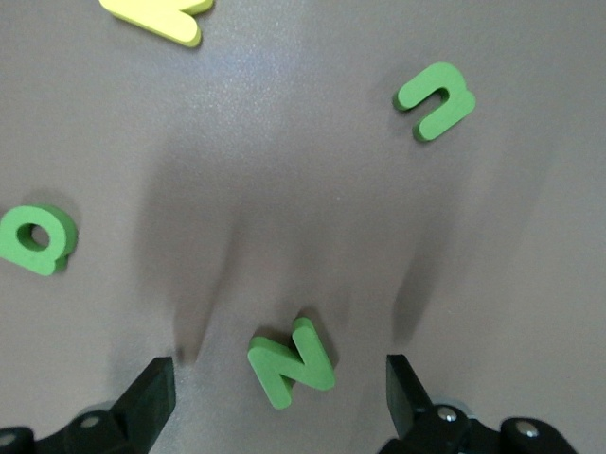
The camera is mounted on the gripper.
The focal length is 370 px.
Operator: From the end effector's own viewpoint, up or down to point at the small green letter at 20,248?
Robot: Up.
Operator: How much lateral travel brings the tool tip in line with the small green letter at 20,248 in inches? A rough figure will do.
Robot: Left: 4 inches.
Operator: What's the depth of the small green letter at 20,248 in this frame in inches? A rough figure will do.
Robot: Approx. 5 inches.
